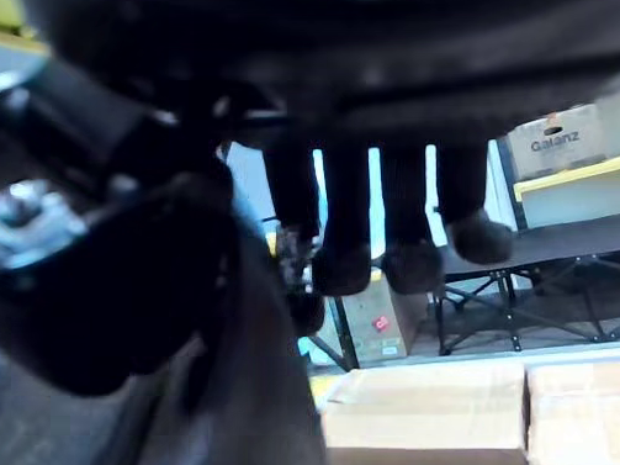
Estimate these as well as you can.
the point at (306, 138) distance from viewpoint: 67 millimetres
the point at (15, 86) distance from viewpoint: 52 millimetres
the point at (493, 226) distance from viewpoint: 103 millimetres
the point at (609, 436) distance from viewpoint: 306 millimetres
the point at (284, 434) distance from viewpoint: 65 millimetres
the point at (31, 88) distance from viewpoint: 52 millimetres
